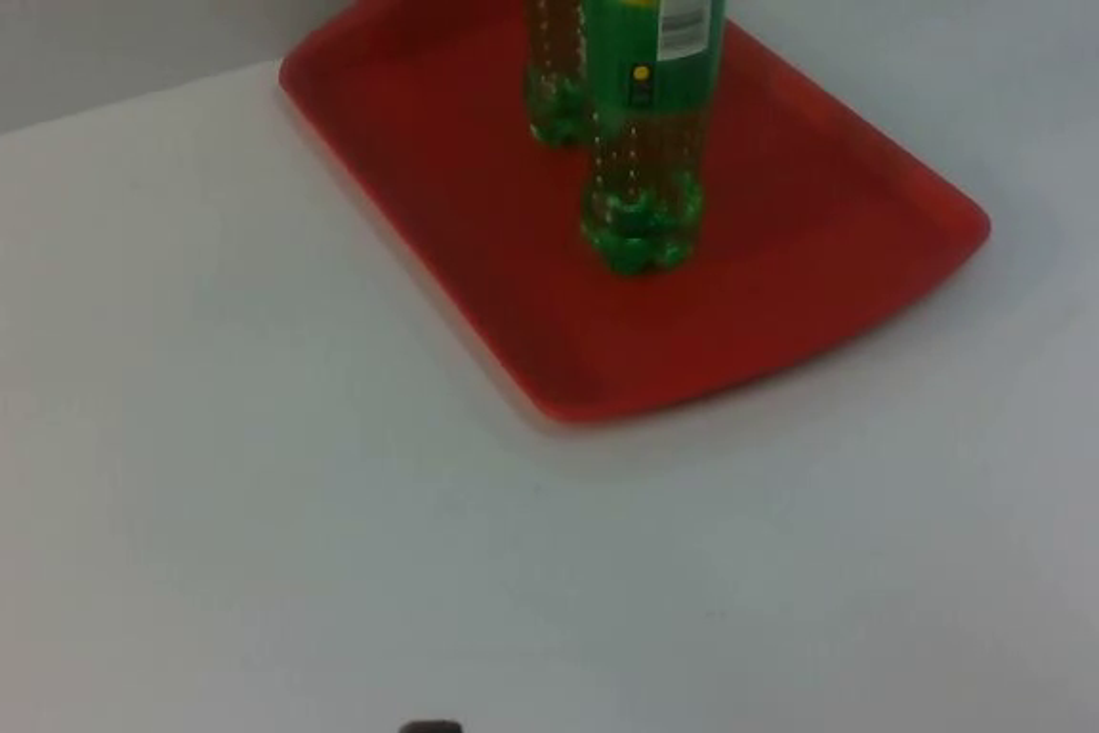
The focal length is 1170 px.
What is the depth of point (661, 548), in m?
0.48
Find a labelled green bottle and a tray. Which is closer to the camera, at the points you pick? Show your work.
Labelled green bottle: pixel (651, 48), depth ≈ 48.7 cm
Tray: pixel (834, 230), depth ≈ 60.0 cm
Comparison: 48.7 < 60.0
Answer: labelled green bottle
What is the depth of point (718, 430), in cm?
52.3
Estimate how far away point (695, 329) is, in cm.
55.8
